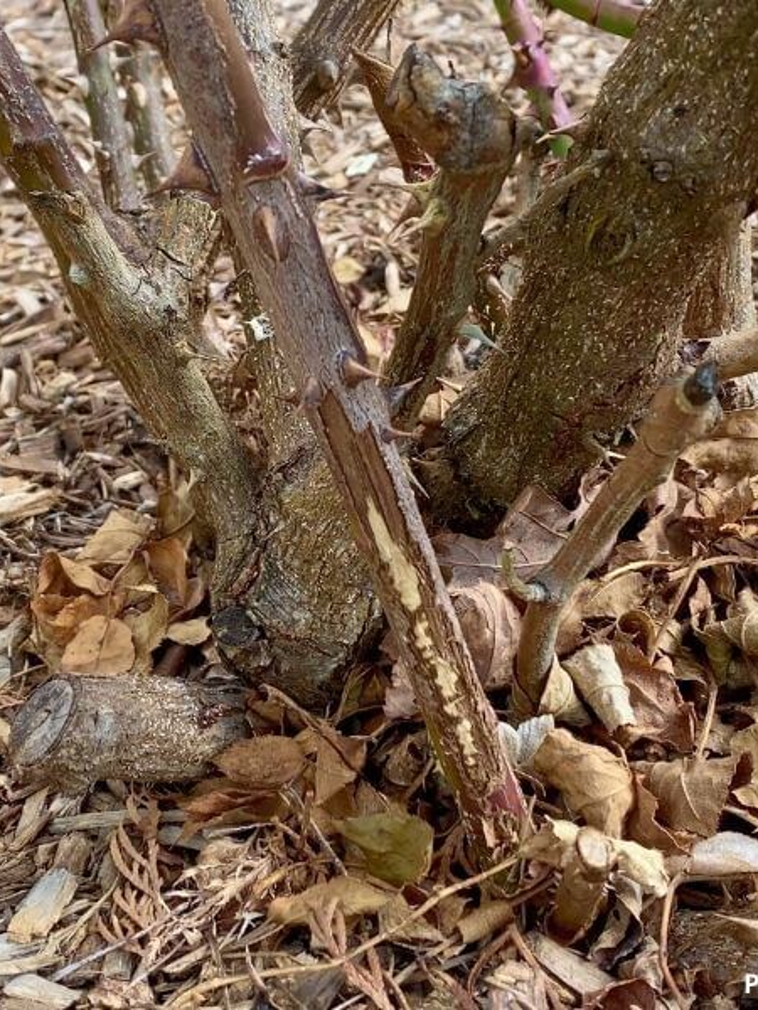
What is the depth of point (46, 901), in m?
0.332
